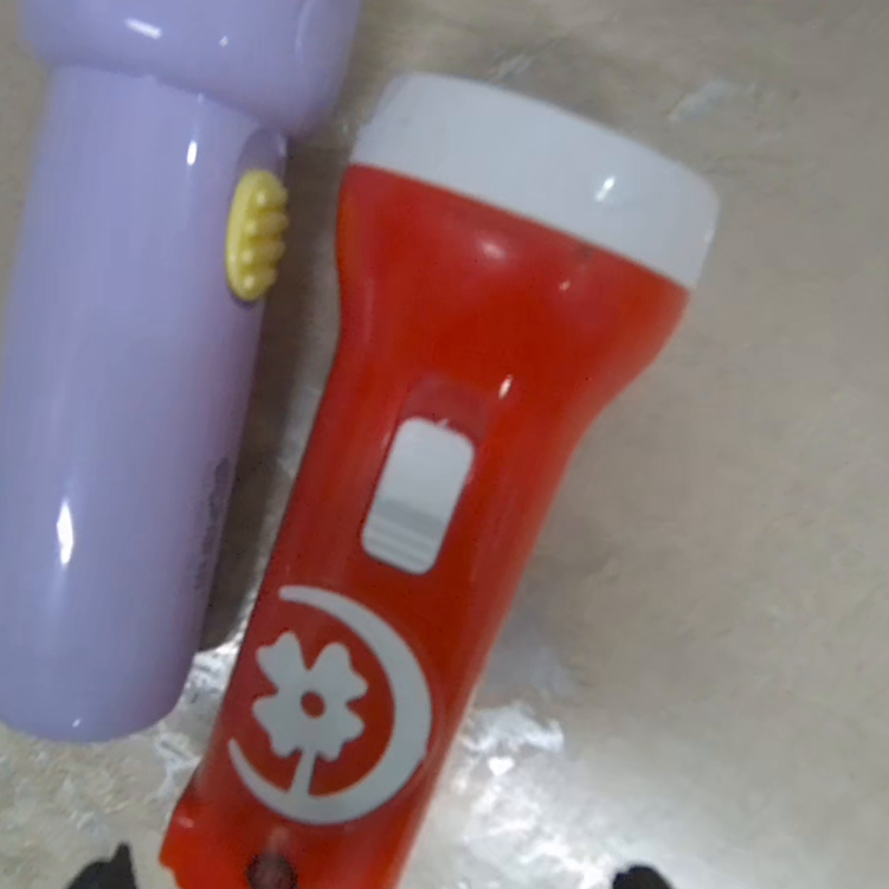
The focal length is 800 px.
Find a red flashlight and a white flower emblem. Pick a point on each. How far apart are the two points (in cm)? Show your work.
Red flashlight: pixel (520, 231), depth ~ 8.9 cm
White flower emblem: pixel (322, 684), depth ~ 10.7 cm
Gap across the image ~ 5.7 cm
Depth gap = 10.7 - 8.9 = 1.8 cm
Total distance = sqrt(gap across the image**2 + depth gap**2) = sqrt(5.7**2 + 1.8**2) = 6.0 cm
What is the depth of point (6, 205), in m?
0.141
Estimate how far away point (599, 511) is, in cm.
13.5
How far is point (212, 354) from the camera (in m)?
0.110
